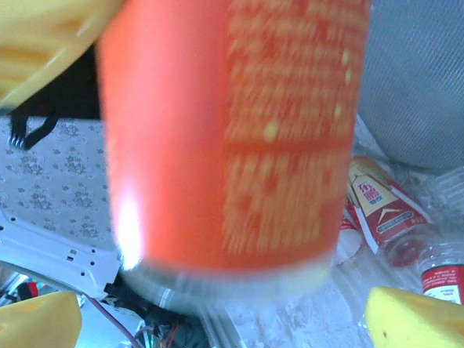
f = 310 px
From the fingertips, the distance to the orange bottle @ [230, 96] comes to 2.7 inches.
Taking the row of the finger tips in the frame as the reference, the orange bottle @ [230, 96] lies above it.
